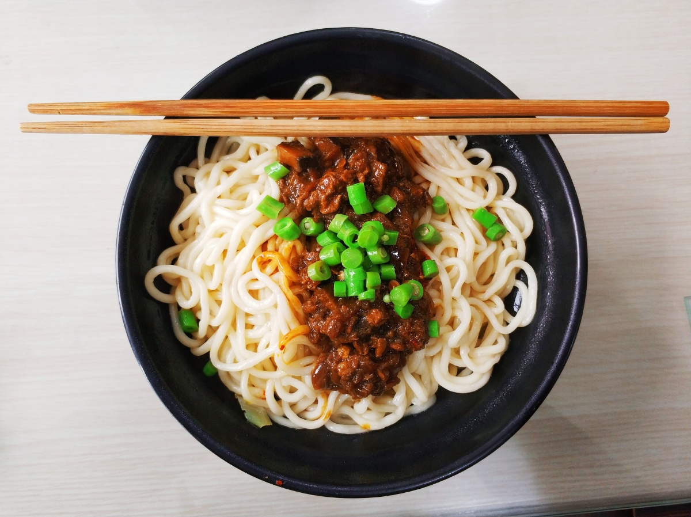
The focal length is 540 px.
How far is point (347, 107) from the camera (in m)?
0.197
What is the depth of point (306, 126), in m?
0.196
